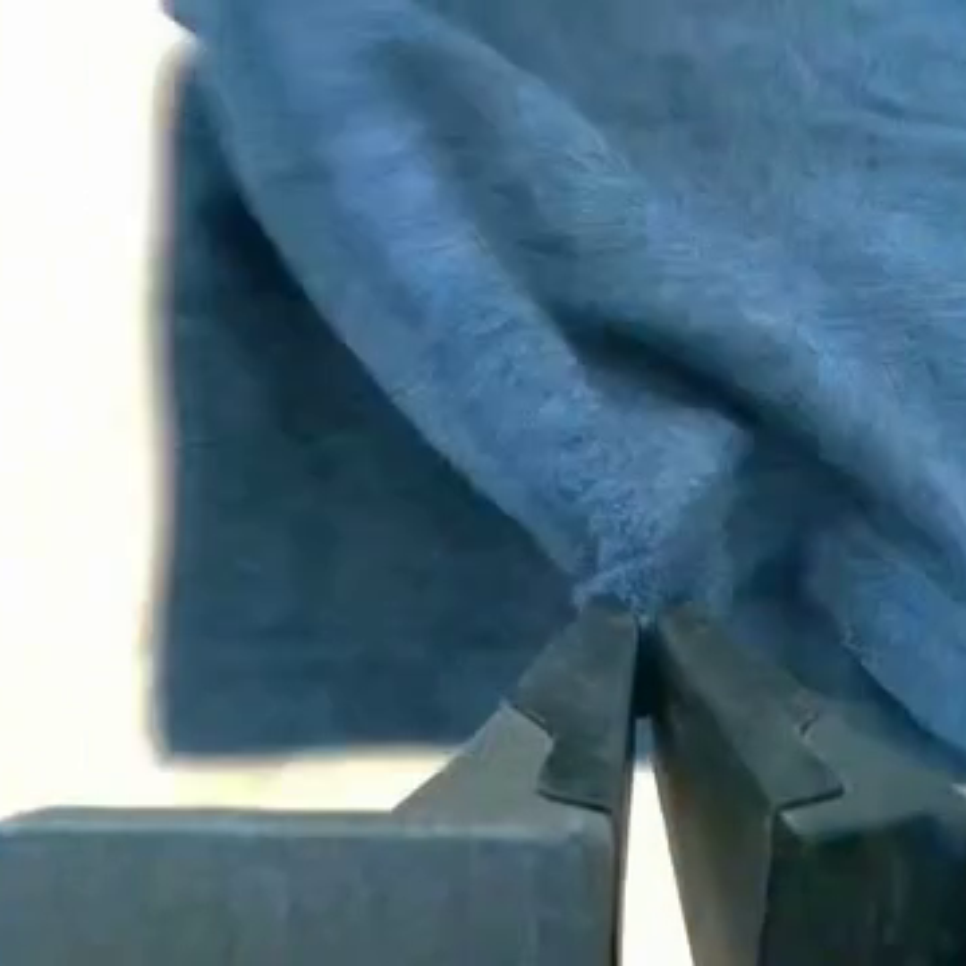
Determine whether the gripper is lined up with the navy garment at pixel [664, 277] to a tolerance of 1.8 cm. Write 1 for yes and 0 for no.

0

The navy garment at pixel [664, 277]: still ahead of the fingertips after they advance 7 cm in the direction they face? Write 1 for yes and 0 for no.

0

